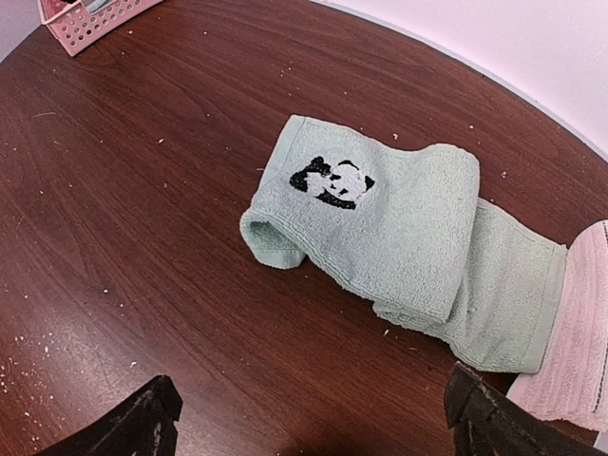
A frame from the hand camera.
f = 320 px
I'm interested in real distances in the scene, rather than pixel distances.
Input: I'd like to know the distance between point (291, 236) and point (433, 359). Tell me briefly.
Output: As the crow flies, point (291, 236) to point (433, 359) is 13.8cm.
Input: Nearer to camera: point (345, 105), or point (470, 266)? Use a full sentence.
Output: Comparing how far point (345, 105) and point (470, 266) are from the camera, the nearer is point (470, 266).
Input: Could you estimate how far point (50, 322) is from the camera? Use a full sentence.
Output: The distance between the camera and point (50, 322) comes out to 22.1cm.
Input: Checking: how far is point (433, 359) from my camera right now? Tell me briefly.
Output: In this image, the depth of point (433, 359) is roughly 21.0cm.
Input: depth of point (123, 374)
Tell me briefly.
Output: The camera is separated from point (123, 374) by 20.7cm.
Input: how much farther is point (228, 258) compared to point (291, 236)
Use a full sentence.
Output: Relative to the camera, point (228, 258) is deeper than point (291, 236) by 4.0cm.
